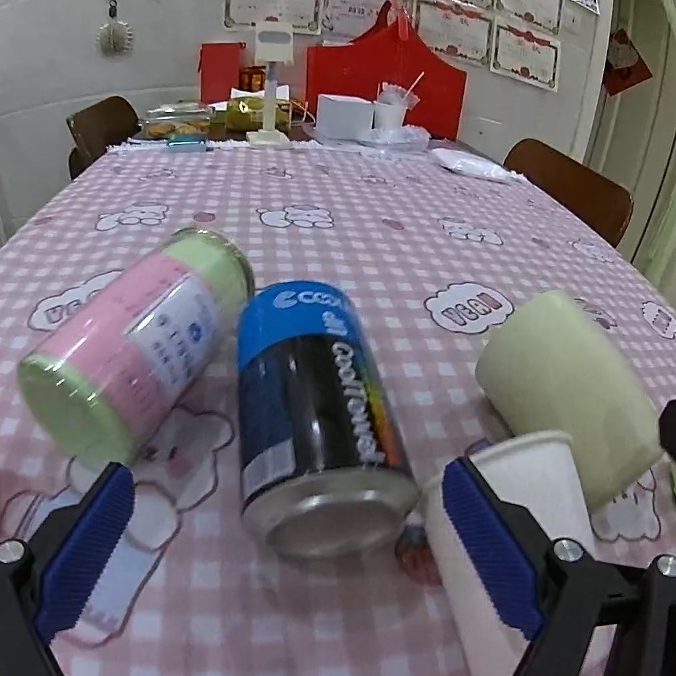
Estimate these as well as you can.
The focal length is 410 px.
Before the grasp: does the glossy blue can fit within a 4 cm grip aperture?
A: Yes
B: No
B
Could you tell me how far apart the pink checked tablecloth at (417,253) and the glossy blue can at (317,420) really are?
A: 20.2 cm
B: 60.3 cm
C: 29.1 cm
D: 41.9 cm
C
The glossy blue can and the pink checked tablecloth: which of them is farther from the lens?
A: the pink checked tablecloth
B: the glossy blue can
A
